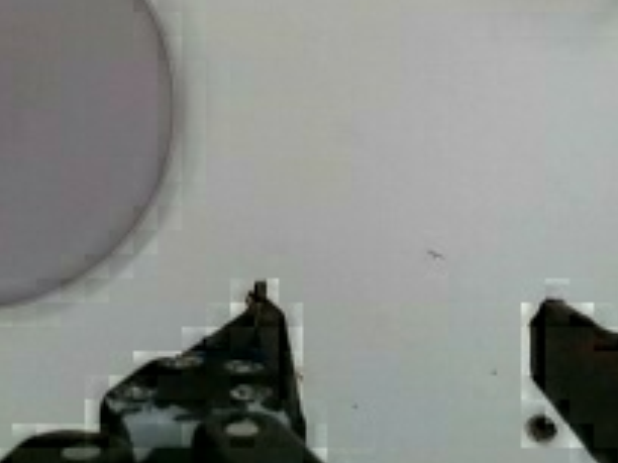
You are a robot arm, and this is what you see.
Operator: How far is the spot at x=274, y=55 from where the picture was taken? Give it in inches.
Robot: 20.4 in
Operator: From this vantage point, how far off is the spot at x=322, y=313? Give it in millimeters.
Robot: 529 mm
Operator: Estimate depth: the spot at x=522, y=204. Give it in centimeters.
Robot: 53.7 cm
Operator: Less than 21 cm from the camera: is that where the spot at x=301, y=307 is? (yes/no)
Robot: no
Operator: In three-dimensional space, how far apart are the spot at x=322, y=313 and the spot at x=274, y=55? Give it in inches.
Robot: 5.8 in
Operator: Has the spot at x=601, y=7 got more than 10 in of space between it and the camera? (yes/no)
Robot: yes
